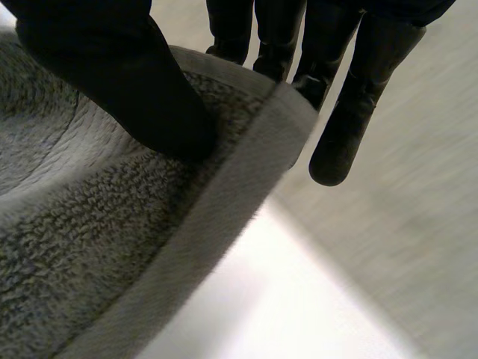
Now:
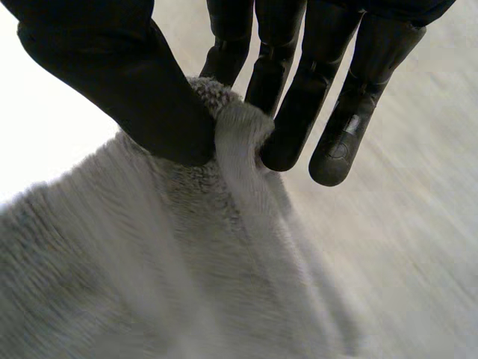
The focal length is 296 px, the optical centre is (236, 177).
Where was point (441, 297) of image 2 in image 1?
out of view
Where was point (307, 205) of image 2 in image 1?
[411, 240]
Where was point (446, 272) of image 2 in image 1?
out of view
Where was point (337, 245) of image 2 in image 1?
[458, 291]
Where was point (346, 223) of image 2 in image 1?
[469, 263]
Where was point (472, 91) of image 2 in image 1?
out of view
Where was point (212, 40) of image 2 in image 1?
hidden
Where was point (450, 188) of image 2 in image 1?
out of view
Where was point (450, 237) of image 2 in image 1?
out of view
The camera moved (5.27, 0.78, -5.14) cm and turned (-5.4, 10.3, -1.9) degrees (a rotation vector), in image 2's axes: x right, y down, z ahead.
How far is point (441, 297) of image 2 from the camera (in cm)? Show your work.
Same point in image 1: out of view, so can't triangulate
Depth ≈ 52.2 cm
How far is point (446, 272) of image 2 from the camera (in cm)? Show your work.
Same point in image 1: out of view, so can't triangulate
Depth ≈ 51.8 cm
